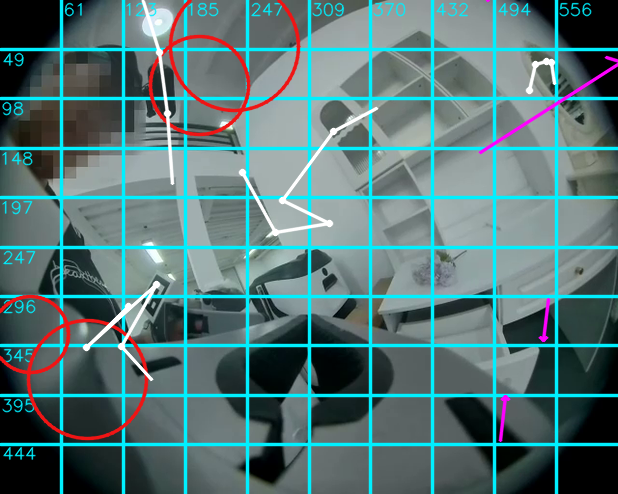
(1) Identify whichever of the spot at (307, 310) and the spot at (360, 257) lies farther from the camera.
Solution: the spot at (360, 257)
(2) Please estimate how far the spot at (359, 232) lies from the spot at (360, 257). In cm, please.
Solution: approx. 19.7 cm
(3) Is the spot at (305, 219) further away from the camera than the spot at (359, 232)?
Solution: yes
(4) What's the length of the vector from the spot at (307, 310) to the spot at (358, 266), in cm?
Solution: approx. 56.7 cm
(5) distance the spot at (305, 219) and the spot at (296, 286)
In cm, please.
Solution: approx. 77.4 cm
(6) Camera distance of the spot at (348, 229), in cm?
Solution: approx. 112.4 cm
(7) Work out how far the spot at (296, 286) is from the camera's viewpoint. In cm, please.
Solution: approx. 80.9 cm
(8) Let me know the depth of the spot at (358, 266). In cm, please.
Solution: approx. 112.7 cm
